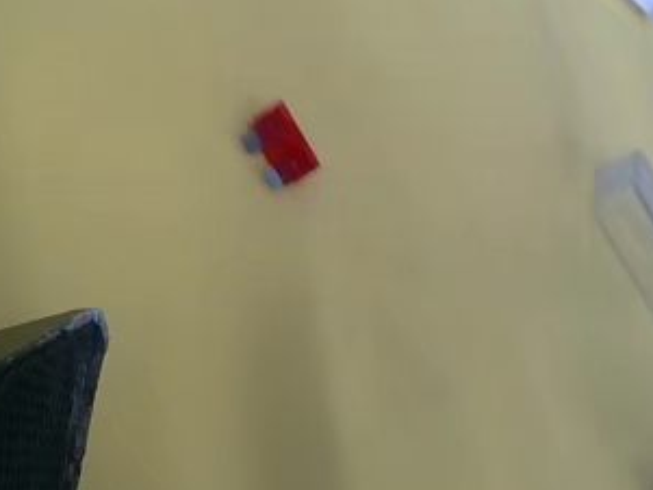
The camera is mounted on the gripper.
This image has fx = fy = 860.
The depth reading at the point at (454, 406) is 23.1 cm.
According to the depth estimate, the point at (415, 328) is 23.3 cm from the camera.
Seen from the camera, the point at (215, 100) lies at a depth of 20.9 cm.
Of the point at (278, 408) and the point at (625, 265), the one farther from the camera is the point at (625, 265).
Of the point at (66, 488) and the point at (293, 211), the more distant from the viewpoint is the point at (293, 211).
